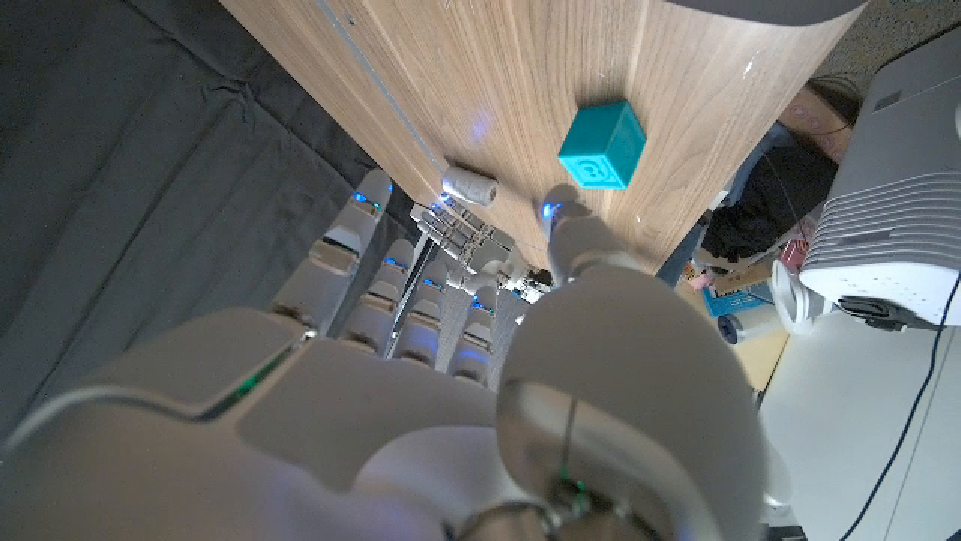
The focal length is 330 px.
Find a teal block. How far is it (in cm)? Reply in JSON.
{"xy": [604, 145], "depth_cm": 30.8}
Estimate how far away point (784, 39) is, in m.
0.206
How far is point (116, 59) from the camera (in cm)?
51.0
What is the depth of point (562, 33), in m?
0.276
